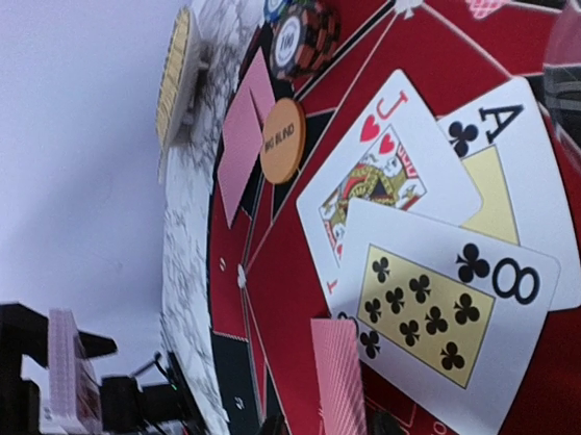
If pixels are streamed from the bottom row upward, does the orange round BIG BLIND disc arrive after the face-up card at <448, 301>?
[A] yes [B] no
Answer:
[A]
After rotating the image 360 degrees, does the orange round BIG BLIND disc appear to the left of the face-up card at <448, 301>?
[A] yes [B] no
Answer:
[A]
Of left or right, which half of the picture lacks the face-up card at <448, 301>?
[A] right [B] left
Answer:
[B]
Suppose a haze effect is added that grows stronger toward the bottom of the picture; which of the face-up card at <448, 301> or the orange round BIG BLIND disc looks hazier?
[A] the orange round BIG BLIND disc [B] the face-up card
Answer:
[B]
